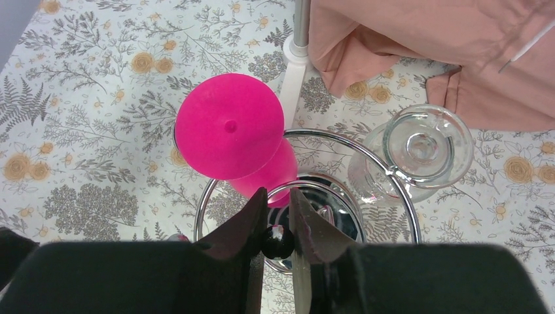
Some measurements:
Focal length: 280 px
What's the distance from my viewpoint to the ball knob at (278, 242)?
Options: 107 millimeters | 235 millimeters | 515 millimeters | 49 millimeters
107 millimeters
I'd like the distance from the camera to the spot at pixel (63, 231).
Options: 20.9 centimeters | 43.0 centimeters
43.0 centimeters
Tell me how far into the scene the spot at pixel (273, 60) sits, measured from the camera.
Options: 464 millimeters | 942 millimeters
464 millimeters
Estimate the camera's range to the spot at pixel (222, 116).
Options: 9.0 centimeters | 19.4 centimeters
19.4 centimeters
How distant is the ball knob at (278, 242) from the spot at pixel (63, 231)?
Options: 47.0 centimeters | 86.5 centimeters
47.0 centimeters
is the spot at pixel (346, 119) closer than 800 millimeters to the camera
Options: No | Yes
Yes
